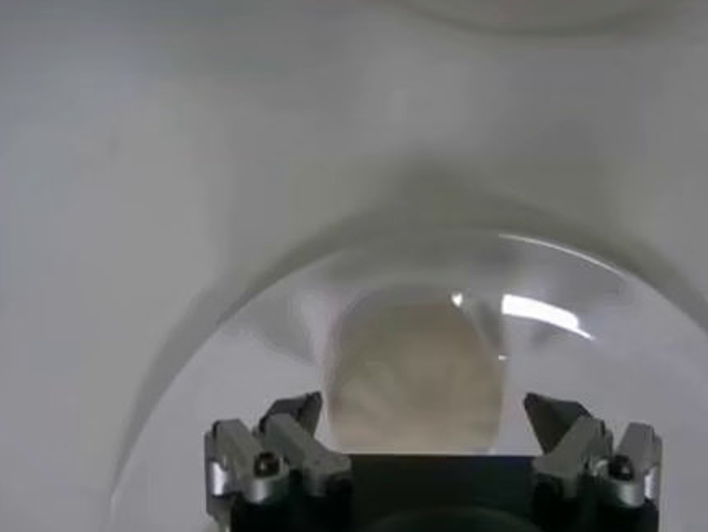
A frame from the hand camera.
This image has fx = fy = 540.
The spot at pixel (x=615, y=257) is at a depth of 265 millimetres.
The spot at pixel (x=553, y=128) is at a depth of 273 millimetres.
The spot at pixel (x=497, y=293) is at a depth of 251 millimetres.
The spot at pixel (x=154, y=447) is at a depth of 237 millimetres.
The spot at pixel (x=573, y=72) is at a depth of 277 millimetres.
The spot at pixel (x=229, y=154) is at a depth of 274 millimetres.
